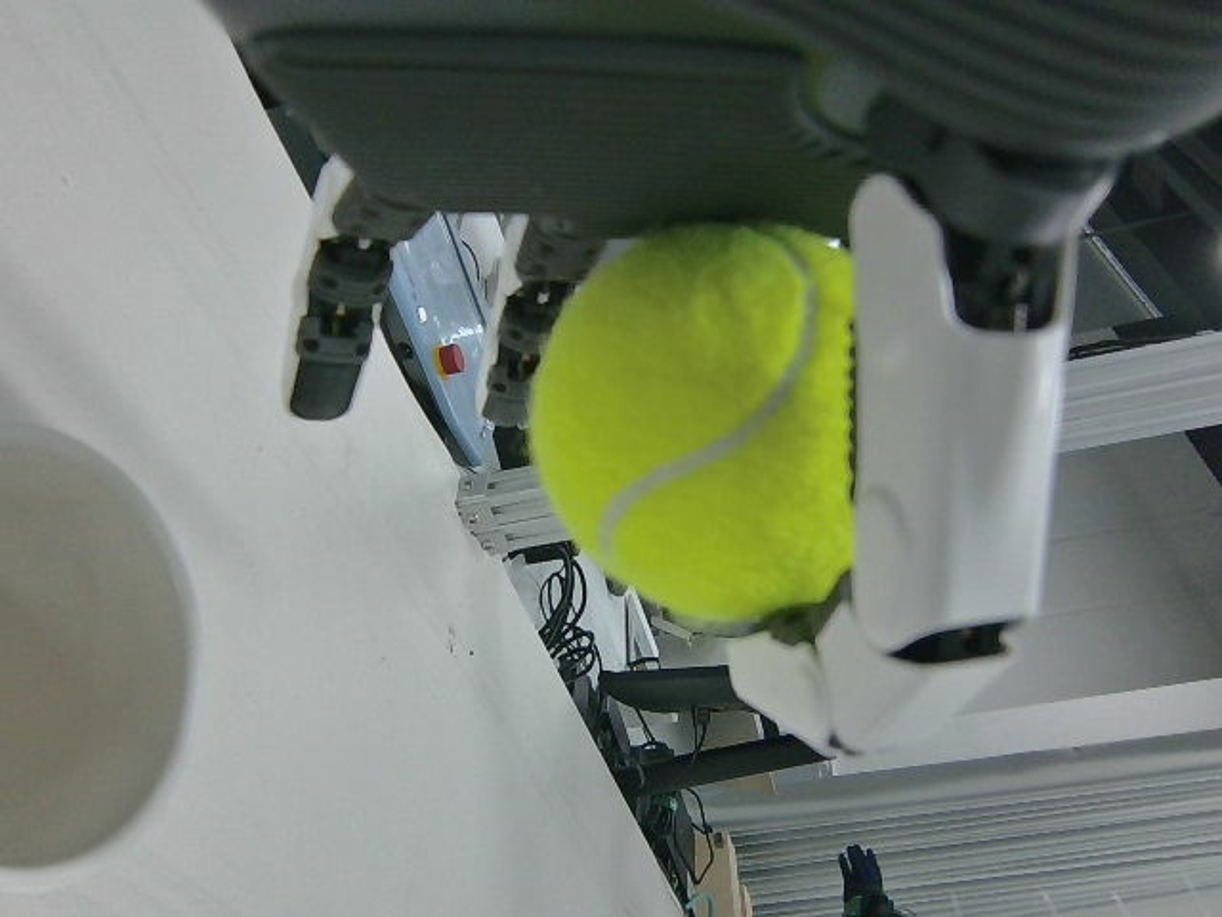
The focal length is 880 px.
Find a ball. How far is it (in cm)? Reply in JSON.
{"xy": [694, 386], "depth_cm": 10.3}
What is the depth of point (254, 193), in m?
0.477
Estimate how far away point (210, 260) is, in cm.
42.5
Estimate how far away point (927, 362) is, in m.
0.078
